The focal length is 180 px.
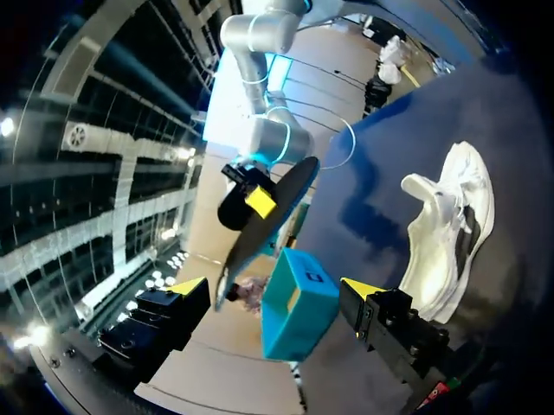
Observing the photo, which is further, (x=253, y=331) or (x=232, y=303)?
(x=232, y=303)

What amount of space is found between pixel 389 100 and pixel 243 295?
9.212 feet

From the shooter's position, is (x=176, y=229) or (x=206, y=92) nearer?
(x=206, y=92)

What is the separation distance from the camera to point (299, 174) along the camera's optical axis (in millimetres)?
193

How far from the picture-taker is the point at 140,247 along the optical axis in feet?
15.829

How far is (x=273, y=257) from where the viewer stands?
1.989 m

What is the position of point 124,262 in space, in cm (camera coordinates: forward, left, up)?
(405.1, 465.1, -155.7)

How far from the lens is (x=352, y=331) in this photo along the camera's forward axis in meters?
0.353

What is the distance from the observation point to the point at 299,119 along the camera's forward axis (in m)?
2.052

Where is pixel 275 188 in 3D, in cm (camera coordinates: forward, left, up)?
(23.4, -0.1, 3.1)

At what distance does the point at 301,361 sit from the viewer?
477mm

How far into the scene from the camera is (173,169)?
5577mm

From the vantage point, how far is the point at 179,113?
4.708m

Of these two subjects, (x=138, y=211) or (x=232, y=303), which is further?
(x=138, y=211)

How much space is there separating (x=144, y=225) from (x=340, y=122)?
598.1 centimetres

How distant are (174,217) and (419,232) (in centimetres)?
755.4

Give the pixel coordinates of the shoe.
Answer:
[450, 234]

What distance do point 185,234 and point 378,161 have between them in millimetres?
7598

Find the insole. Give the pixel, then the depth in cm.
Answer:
(268, 220), 19.0 cm
